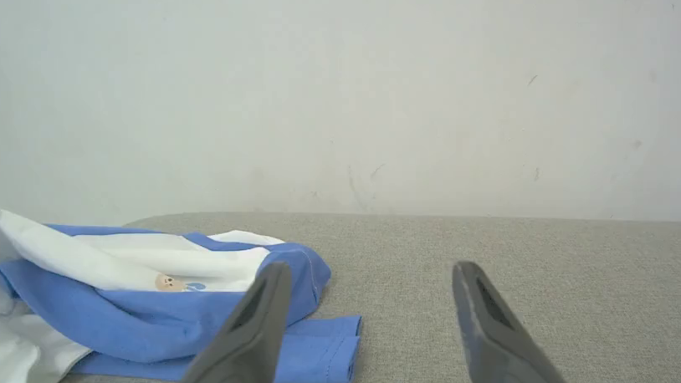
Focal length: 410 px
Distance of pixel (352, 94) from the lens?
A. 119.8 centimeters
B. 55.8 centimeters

B.

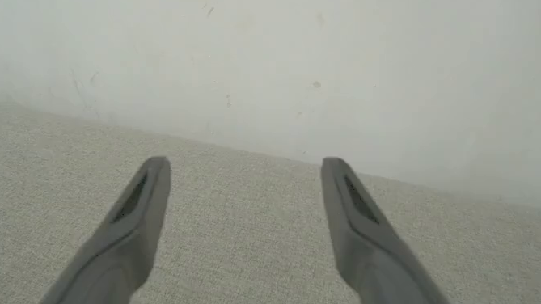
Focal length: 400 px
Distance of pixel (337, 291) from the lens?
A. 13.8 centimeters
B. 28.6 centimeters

B.

